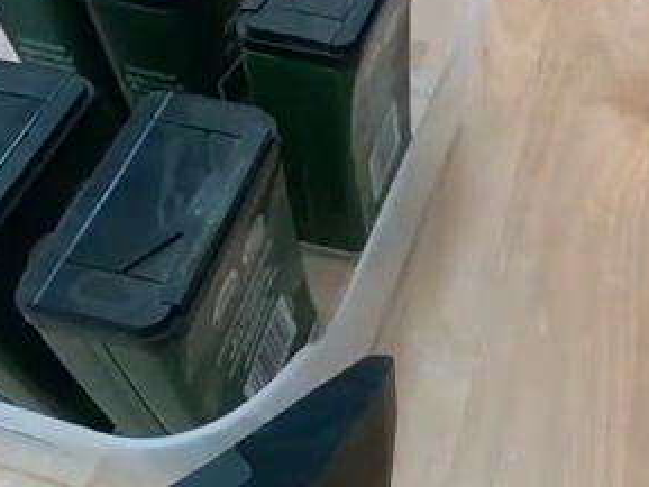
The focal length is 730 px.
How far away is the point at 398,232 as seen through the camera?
23.4 cm

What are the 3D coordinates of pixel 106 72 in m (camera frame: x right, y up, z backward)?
(-0.060, 0.048, -0.221)

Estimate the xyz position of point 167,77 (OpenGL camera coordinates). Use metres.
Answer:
(-0.041, 0.045, -0.209)

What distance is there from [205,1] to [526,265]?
12.2cm

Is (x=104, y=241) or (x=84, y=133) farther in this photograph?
(x=84, y=133)

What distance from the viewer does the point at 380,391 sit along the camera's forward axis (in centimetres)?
9.4

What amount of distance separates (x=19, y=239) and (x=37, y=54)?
90mm

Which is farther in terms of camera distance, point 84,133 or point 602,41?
point 602,41

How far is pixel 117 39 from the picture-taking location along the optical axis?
20.4cm

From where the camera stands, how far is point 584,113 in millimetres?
269

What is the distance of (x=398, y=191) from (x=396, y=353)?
0.051 m

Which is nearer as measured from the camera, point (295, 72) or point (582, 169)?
point (295, 72)

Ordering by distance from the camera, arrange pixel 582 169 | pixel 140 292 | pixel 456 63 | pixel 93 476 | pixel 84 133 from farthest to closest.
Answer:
pixel 456 63
pixel 582 169
pixel 93 476
pixel 84 133
pixel 140 292

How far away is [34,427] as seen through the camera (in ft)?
0.420

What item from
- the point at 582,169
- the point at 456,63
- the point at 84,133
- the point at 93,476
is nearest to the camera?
the point at 84,133

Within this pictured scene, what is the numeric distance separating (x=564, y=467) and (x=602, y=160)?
0.389 ft

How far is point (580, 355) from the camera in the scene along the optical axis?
0.683 feet

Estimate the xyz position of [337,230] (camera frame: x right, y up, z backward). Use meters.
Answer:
(0.005, 0.004, -0.222)

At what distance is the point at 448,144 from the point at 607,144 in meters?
0.060

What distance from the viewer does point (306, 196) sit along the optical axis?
212 mm

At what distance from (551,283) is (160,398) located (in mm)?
129

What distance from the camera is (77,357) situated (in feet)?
0.476

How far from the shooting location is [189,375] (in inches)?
5.60
